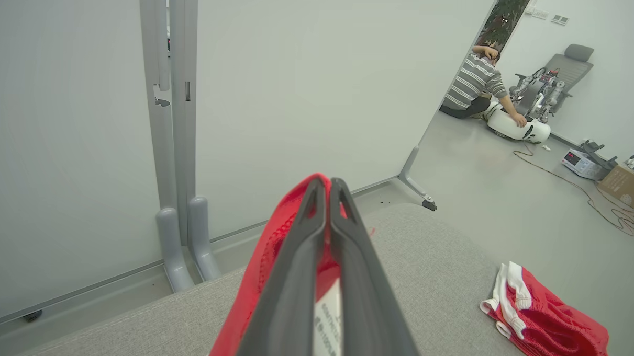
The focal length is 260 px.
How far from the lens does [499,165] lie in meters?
1.869

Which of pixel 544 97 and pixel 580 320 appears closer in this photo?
pixel 580 320

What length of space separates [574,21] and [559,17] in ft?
0.454

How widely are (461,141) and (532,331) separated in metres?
2.045

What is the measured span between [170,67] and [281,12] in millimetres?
192

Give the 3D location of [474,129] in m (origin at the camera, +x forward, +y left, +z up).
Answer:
(2.431, -1.518, 0.464)

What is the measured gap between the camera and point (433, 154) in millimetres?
1721

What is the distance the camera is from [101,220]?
43.8cm

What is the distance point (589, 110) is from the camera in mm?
2387

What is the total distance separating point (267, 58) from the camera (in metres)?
0.437

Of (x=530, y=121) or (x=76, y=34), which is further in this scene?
(x=530, y=121)

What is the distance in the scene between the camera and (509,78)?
2.869m

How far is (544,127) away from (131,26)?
10.644 ft

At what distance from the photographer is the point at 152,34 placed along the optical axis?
319 mm

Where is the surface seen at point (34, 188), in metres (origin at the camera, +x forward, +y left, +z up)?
(0.340, 0.396, -0.016)

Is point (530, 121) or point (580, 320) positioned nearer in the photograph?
point (580, 320)

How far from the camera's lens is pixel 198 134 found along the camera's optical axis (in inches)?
17.75

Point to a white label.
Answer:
[326,328]
